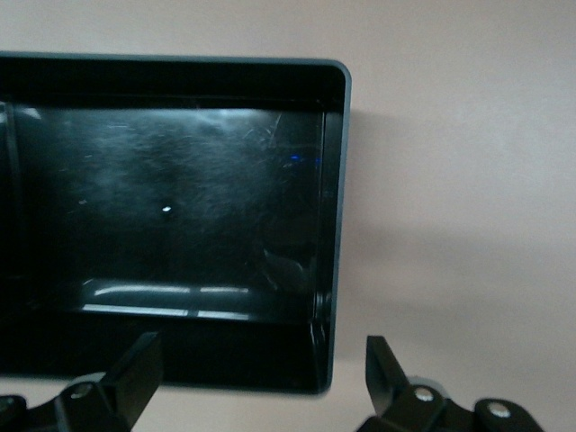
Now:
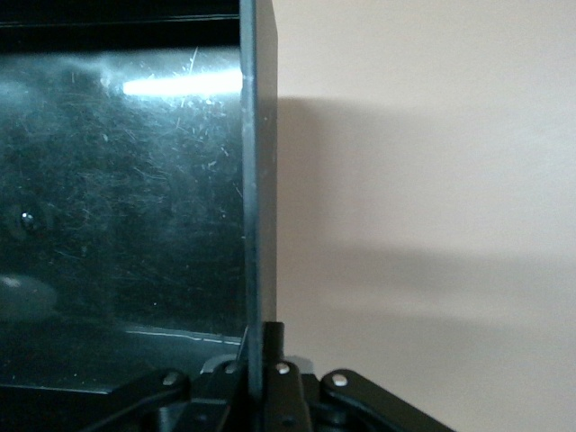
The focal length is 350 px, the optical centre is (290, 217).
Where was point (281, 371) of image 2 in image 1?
on the gripper
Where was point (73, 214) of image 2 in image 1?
out of view
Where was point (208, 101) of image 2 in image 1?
out of view
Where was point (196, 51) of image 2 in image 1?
out of view
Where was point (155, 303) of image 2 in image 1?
out of view
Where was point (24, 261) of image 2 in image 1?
out of view
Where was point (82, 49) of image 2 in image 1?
out of view
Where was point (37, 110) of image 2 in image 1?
out of view
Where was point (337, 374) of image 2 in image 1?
on the gripper
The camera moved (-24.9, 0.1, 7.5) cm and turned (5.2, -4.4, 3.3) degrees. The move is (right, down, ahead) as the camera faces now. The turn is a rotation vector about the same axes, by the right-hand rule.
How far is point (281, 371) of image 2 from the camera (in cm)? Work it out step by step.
In image 1: it moves with the camera, so can't triangulate
Depth by eye ≈ 11.6 cm
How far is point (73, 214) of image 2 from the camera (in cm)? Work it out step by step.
In image 1: out of view, so can't triangulate
Depth by eye ≈ 20.9 cm
